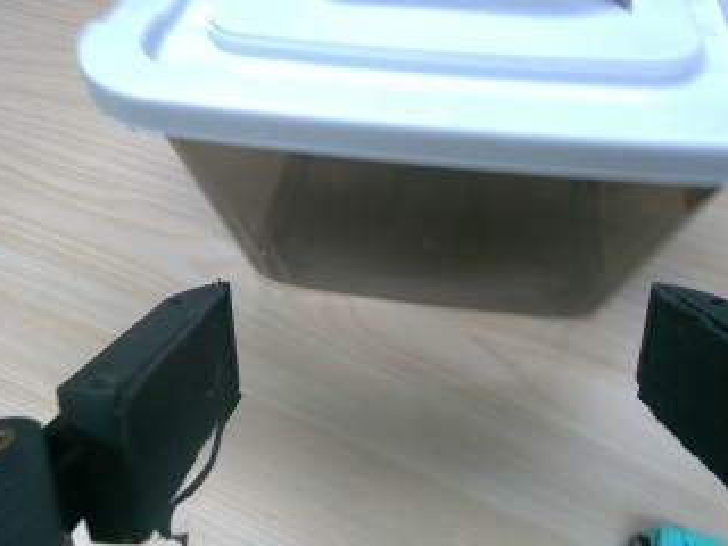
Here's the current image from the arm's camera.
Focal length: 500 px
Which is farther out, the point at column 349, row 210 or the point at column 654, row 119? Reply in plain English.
Looks like the point at column 349, row 210.
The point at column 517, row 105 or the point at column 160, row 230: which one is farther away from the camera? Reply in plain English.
Looks like the point at column 160, row 230.
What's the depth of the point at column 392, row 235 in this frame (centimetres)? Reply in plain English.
Its depth is about 20.1 cm.
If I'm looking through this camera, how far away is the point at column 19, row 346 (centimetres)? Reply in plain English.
The point at column 19, row 346 sits about 26.0 cm away.
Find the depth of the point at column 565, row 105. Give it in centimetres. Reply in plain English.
13.6 cm from the camera.
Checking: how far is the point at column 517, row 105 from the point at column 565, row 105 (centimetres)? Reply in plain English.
They're about 1.4 cm apart.
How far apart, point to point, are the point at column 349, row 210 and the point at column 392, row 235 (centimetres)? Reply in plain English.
2.2 cm
